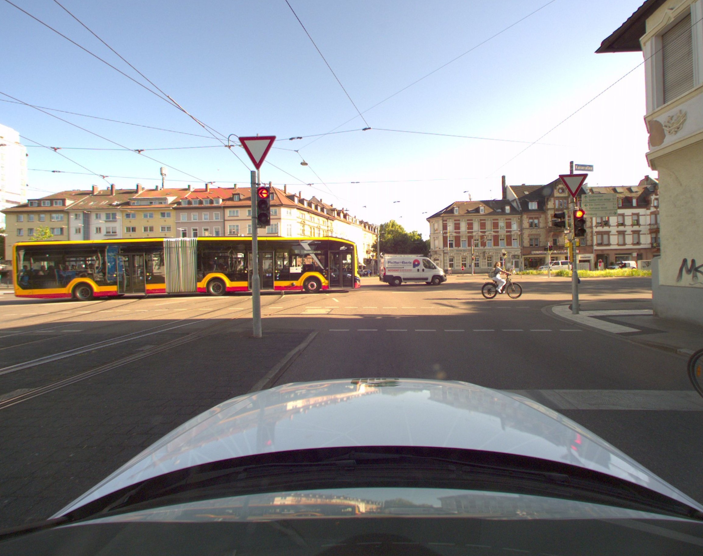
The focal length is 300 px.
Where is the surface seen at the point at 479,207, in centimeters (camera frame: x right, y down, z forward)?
(2521, -1378, 5600)

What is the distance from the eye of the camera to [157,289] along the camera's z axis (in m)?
16.6

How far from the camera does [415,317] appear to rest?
28.1 feet

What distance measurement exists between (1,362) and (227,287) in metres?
11.6

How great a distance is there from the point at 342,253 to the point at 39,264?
16380mm

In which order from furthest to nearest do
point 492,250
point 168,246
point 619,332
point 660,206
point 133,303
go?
1. point 492,250
2. point 168,246
3. point 133,303
4. point 660,206
5. point 619,332

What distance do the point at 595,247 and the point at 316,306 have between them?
212ft

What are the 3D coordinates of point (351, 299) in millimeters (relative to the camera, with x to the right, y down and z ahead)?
(31, 952, 13371)

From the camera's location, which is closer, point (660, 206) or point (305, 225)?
point (660, 206)

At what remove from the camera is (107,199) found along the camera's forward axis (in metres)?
64.5

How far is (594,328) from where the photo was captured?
679 centimetres

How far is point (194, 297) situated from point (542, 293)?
59.5ft

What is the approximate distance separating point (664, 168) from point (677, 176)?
0.50 meters

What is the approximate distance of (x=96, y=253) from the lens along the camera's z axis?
16.4 m

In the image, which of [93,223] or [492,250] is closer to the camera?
[492,250]

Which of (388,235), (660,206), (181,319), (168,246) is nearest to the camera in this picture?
(660,206)

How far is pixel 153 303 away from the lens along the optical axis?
45.7ft

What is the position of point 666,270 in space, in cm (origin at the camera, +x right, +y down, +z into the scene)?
(788, -18, 684)

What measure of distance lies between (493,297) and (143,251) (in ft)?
59.2

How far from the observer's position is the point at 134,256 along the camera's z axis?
54.5 feet

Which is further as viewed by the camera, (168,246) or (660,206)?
(168,246)

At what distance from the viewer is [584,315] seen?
26.9 ft

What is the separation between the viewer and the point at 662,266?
697cm
